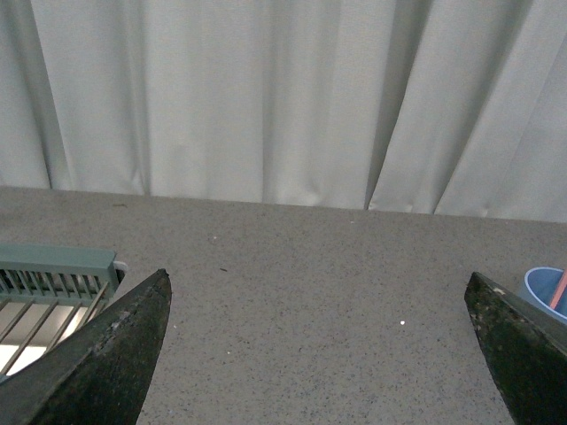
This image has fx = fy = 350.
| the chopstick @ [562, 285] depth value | 37.8 cm |
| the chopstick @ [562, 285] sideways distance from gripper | right 29.3 cm |
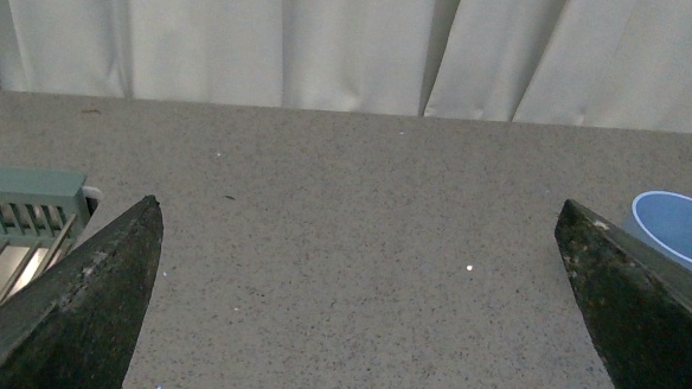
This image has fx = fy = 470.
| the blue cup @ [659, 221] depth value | 38.7 cm |
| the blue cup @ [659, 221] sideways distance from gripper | right 27.8 cm |
